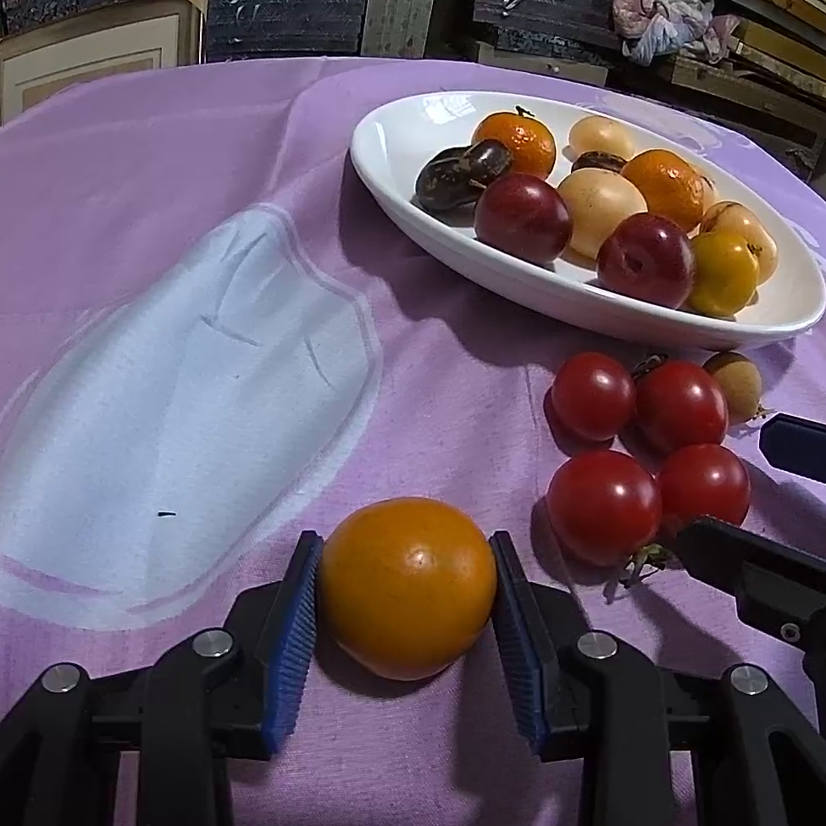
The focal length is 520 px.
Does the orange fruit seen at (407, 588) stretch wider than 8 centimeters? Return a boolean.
False
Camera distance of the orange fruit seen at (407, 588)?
The distance from the camera to the orange fruit seen at (407, 588) comes out to 9.5 centimeters.
